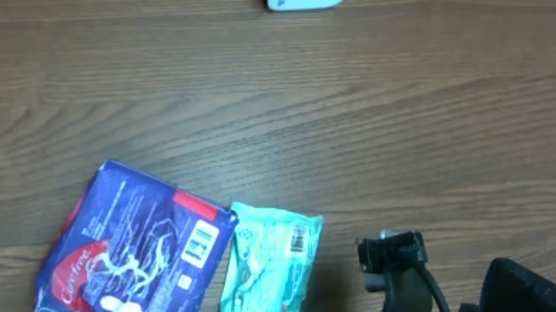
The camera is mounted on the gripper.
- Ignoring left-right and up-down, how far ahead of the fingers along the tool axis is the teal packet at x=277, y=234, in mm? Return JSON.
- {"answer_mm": 248}
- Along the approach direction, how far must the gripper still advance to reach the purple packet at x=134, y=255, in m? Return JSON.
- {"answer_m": 0.193}
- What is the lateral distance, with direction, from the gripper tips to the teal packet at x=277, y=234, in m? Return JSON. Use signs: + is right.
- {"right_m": 0.041}
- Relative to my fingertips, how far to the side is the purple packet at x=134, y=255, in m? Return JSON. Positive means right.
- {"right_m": -0.071}
